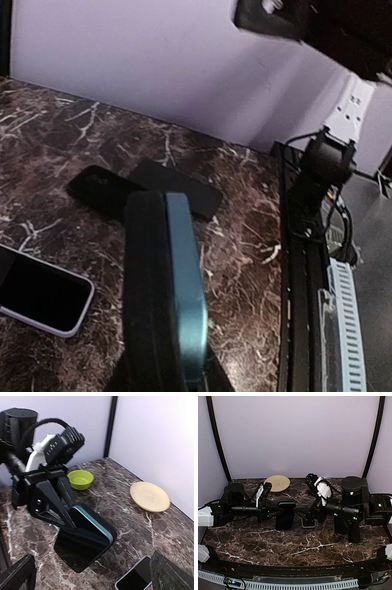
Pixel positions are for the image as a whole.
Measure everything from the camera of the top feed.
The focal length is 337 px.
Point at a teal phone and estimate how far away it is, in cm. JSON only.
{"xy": [188, 294], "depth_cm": 6.8}
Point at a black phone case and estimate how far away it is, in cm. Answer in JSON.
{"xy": [148, 304], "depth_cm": 6.5}
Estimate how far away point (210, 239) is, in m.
0.47
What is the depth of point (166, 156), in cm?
60.8
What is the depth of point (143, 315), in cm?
6.3
